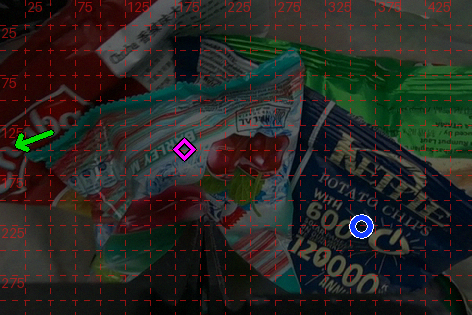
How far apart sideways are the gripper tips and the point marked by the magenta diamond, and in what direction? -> 0.7 cm to the left
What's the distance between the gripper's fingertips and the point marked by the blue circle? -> 6.7 cm
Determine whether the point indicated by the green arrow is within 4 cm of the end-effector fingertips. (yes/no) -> no
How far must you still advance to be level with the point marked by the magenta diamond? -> 0.9 cm
